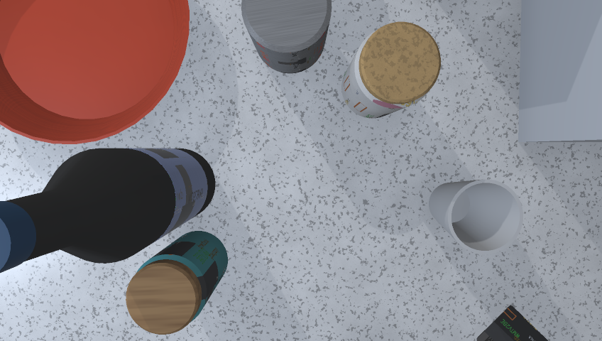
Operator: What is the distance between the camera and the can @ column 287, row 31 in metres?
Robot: 0.362
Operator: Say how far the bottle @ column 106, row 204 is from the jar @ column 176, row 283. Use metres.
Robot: 0.120
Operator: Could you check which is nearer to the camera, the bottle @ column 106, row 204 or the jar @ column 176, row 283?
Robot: bottle
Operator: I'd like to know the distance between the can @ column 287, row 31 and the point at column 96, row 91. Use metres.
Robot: 0.234
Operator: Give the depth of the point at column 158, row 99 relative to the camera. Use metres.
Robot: 0.429
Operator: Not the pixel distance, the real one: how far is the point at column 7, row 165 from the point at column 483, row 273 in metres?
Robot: 0.524
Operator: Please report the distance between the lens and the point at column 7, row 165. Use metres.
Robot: 0.478
